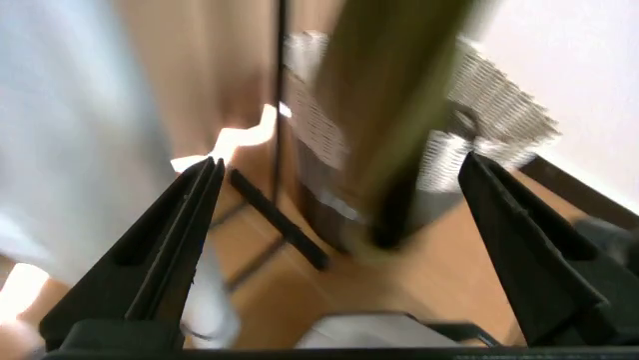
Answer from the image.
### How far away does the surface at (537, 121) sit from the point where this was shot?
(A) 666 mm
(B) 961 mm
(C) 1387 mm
A

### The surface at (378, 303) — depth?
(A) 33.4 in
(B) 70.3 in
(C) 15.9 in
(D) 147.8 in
A

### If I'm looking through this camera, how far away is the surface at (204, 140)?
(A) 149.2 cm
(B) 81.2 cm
B

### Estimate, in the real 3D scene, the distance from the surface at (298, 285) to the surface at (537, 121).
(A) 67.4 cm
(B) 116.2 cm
A

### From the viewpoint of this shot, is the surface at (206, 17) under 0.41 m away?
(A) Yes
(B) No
B

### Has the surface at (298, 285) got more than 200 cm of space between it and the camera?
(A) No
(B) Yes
A

